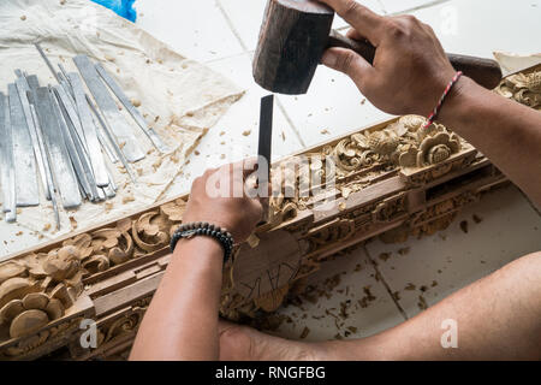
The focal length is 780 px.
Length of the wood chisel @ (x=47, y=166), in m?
Approx. 0.17 m.
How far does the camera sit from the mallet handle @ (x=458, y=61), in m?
Approx. 0.94 m.
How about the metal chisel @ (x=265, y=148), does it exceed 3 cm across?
No.
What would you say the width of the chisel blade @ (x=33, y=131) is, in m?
Approx. 0.01 m.
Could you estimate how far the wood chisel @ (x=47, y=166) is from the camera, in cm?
Approx. 108 cm.
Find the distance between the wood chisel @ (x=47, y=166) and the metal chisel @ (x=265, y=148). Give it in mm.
Approx. 348 mm.
